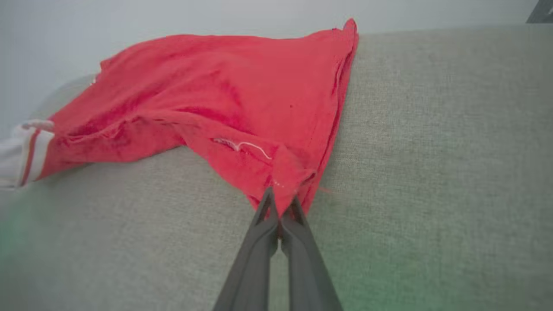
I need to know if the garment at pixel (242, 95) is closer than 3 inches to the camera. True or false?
False
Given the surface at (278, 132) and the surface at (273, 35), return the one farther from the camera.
The surface at (273, 35)
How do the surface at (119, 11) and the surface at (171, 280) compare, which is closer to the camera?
The surface at (171, 280)
